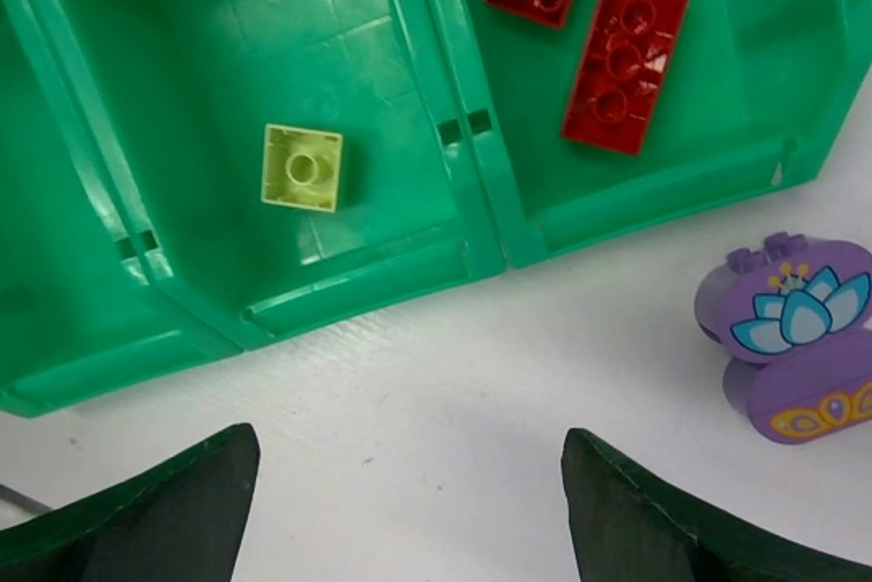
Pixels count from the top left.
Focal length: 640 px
Is the Euclidean distance from the gripper fingertips to the bright green plastic compartment tray near [94, 248] greater than 100 mm? Format: JSON
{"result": true}
In this photo, is the gripper on the left or the right side of the square yellow-green brick near [303, 156]? Format: JSON
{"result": "right"}
To get the bright green plastic compartment tray near [94, 248] to the square yellow-green brick near [303, 156], which way does it have to go in the frame: down or up? Format: JSON
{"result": "up"}
